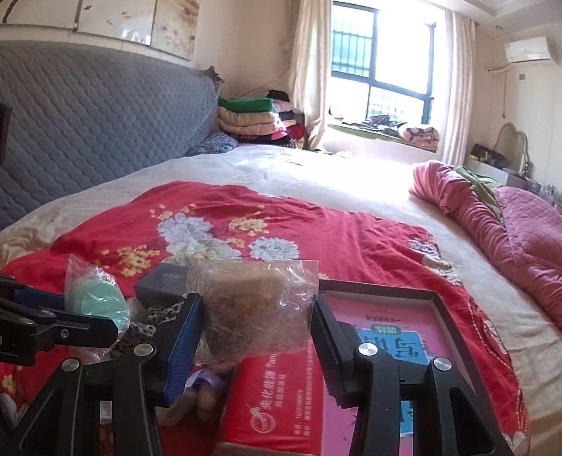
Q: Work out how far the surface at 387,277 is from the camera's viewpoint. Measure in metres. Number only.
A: 0.466
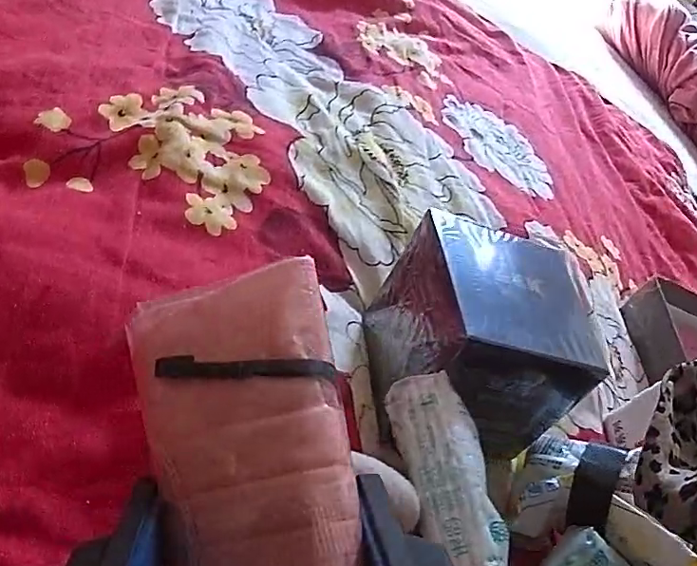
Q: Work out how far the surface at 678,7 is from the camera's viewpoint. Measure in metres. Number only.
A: 1.010
